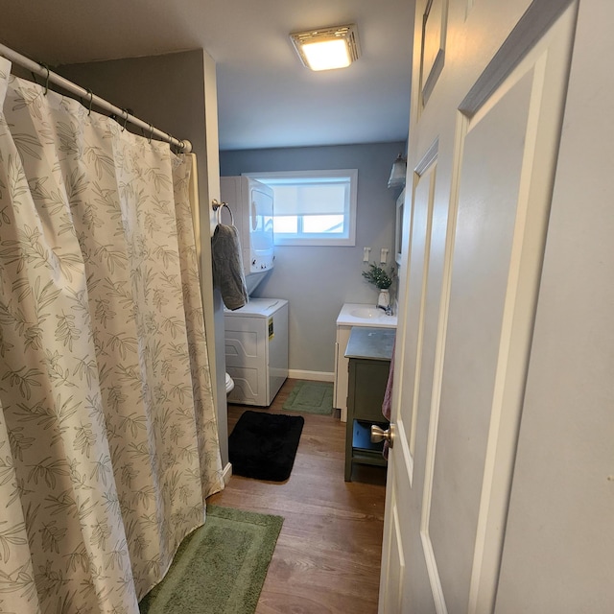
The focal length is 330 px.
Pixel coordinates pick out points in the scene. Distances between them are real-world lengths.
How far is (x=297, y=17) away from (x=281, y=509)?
235 centimetres

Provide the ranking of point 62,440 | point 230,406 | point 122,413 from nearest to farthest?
point 62,440, point 122,413, point 230,406

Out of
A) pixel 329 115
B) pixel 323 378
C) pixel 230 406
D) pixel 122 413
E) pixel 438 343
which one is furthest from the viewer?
pixel 323 378

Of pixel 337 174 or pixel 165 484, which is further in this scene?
pixel 337 174

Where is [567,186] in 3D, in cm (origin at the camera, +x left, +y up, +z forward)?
(-19, 9, 24)

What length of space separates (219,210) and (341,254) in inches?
68.1

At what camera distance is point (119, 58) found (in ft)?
5.47

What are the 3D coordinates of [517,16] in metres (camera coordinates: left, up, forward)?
(-0.19, 0.26, 0.30)

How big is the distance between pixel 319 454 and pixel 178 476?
104cm

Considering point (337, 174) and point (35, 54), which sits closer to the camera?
point (35, 54)

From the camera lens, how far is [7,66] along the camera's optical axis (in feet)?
2.51

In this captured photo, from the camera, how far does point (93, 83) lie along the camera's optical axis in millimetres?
1727

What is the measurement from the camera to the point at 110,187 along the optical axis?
1.10 meters

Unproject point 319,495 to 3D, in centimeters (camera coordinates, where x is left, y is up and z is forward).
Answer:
(-7, -109, 192)

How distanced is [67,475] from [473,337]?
1163 millimetres

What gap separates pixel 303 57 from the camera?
5.32 feet

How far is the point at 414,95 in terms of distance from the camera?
85 centimetres

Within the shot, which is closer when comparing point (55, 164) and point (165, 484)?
point (55, 164)

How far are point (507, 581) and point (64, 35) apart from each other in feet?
7.50

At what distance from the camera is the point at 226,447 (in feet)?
6.65

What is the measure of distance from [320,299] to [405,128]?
168cm

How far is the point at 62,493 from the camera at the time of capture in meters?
0.99

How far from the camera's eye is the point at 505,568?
11.9 inches
